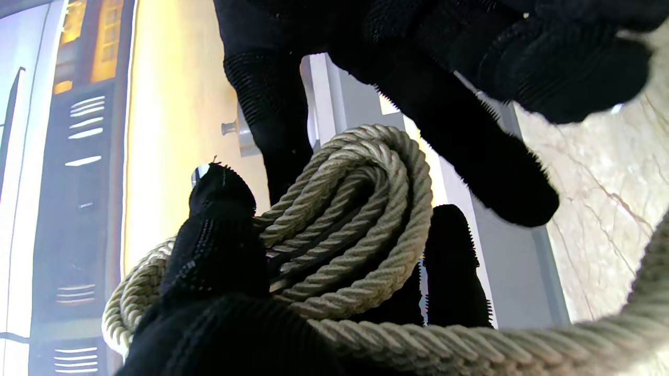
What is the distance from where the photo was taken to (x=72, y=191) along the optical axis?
20.45 inches

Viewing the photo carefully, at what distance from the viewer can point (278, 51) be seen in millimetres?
93

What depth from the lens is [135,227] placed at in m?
0.481

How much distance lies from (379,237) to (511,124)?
1.402 ft

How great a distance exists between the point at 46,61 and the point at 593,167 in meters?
0.961

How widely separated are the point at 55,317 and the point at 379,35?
2.153 ft

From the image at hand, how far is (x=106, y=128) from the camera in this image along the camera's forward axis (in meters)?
0.533

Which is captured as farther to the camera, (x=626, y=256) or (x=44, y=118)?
(x=44, y=118)

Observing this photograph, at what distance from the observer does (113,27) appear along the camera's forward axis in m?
0.587

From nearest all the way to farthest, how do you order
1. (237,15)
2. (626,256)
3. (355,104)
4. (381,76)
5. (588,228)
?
1. (237,15)
2. (381,76)
3. (626,256)
4. (588,228)
5. (355,104)

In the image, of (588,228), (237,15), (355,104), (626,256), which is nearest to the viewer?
(237,15)

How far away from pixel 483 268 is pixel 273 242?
0.376 m

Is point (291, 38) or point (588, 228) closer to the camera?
point (291, 38)

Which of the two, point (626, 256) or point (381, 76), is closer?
point (381, 76)

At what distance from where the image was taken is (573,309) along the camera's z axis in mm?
338

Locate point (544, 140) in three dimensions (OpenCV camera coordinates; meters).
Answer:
(0.260, -0.069, 0.339)

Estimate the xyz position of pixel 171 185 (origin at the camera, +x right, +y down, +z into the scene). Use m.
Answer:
(-0.263, -0.021, 0.483)

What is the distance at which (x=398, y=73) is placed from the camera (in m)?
0.108

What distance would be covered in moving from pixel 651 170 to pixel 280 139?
0.264 metres

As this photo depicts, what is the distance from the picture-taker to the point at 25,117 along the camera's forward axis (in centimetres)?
58.3

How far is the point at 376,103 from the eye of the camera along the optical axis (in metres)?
0.445

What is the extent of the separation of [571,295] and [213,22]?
2.308 ft

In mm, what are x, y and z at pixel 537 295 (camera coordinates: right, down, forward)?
(270, 125, 364)
